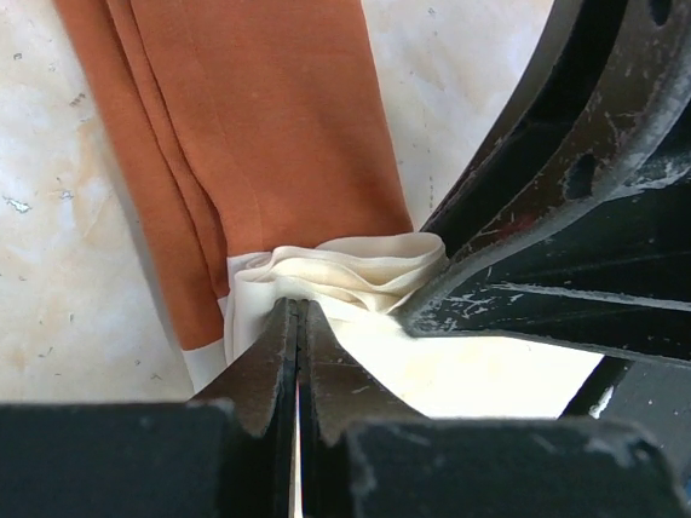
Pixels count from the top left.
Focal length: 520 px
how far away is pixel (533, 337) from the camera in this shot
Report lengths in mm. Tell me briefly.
I'd estimate 149 mm.
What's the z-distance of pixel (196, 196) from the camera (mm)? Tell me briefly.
Looks like 144 mm.
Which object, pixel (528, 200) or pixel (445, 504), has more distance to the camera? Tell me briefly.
It's pixel (528, 200).
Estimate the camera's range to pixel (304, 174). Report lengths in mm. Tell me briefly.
It's 157 mm away.
